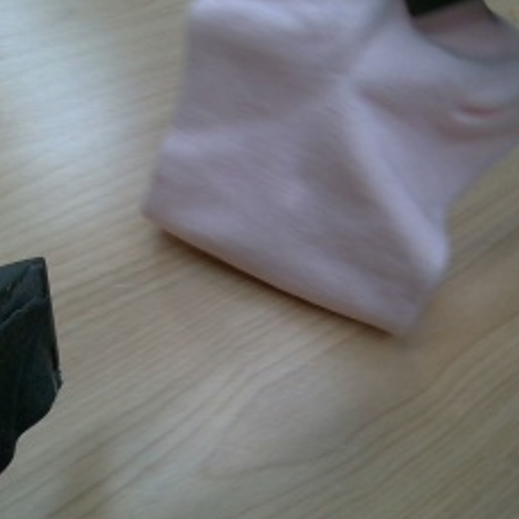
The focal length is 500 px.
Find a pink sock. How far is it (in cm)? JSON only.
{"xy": [353, 105], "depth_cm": 11.6}
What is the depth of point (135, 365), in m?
0.127
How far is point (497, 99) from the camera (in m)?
0.119
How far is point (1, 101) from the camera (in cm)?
19.2
